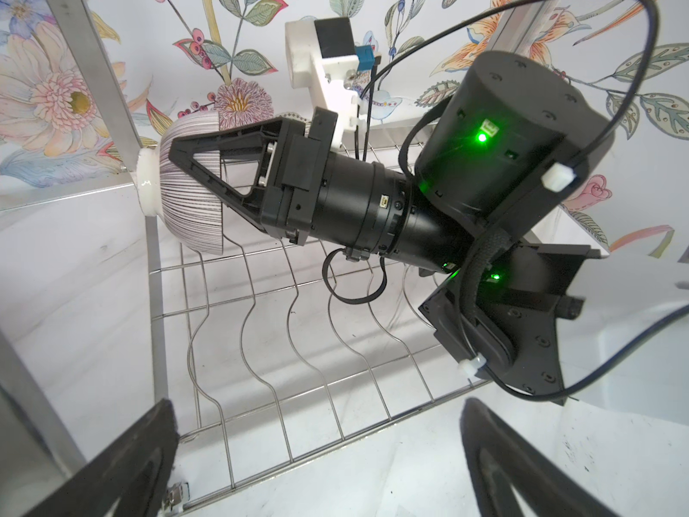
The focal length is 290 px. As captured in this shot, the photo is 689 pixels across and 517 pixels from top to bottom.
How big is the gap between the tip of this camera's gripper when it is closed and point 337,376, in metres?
0.18

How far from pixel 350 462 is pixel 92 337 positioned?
0.24m

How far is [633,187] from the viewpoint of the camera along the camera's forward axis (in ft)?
1.53

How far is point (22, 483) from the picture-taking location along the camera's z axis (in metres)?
0.07

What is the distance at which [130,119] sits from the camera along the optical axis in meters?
0.23

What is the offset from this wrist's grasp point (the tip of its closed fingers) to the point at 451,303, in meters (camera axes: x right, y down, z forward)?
(0.072, -0.023, 0.088)

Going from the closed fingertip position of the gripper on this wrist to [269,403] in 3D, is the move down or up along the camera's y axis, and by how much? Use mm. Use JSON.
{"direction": "down", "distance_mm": 65}

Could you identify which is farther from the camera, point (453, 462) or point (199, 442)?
point (453, 462)

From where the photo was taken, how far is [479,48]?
20.75 inches

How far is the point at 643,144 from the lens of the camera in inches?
17.50

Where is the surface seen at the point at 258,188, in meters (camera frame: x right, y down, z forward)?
(-0.054, -0.041, 0.175)

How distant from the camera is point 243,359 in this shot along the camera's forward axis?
0.836 feet

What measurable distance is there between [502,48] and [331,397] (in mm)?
603

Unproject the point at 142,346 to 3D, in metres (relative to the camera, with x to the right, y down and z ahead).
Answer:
(-0.177, 0.071, 0.240)

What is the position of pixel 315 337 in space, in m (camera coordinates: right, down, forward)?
(-0.029, 0.071, 0.281)

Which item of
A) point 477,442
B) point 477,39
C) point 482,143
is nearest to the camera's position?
point 477,442

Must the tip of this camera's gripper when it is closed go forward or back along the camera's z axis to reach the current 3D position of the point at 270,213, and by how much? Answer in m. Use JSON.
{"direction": "forward", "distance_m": 0.060}

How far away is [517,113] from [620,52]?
1.609 feet

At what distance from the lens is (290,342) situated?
0.27m

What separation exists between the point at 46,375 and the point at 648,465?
529mm

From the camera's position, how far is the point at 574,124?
132 mm

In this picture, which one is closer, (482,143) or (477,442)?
(477,442)

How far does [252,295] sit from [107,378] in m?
0.13

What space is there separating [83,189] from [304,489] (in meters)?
0.37

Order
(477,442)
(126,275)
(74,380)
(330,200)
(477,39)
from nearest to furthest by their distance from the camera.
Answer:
(477,442) → (330,200) → (74,380) → (126,275) → (477,39)

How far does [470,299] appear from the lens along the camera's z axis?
0.17 m

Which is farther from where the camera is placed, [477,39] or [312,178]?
[477,39]
